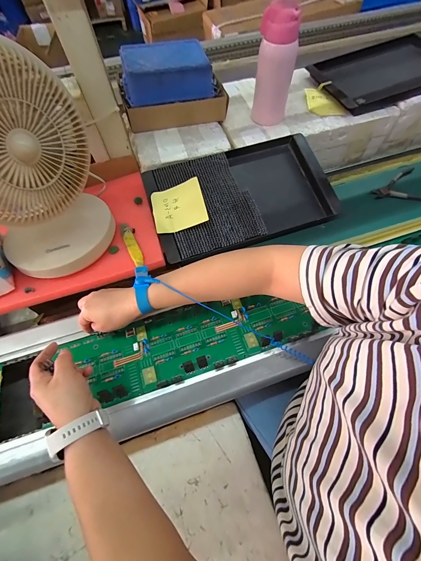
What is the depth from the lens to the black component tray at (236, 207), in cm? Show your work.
Edges: (159, 237), (332, 187)
Real size parallel to the image plane ≈ 38.1 cm
Size in pixels = √((332 - 159)² + (237 - 187)²) = 180 px
Focal length ≈ 250 px
Depth = focal length · real size / size in pixels = 250 · 38.1 / 180 = 52.9 cm
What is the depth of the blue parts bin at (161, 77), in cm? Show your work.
Edges: (122, 77), (212, 68)
Real size parallel to the image plane ≈ 20.6 cm
Size in pixels = √((212 - 122)² + (77 - 68)²) = 90 px
Depth = focal length · real size / size in pixels = 250 · 20.6 / 90 = 57.2 cm
